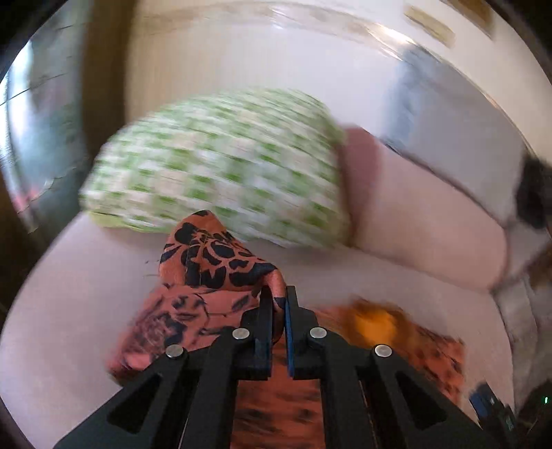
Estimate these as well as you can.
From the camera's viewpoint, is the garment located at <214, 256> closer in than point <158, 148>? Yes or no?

Yes

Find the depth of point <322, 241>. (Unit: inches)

Point <322, 241> lies at roughly 14.1 in from the camera.

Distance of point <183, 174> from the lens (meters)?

From where the picture was taken, point <183, 174> is about 0.280 m away.

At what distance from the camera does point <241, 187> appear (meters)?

The distance from the camera to point <241, 187> is 0.302 m.

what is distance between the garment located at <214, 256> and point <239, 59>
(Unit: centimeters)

As the crow flies, the garment located at <214, 256> to point <239, 59> is 70.3 cm.

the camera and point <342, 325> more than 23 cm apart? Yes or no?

Yes

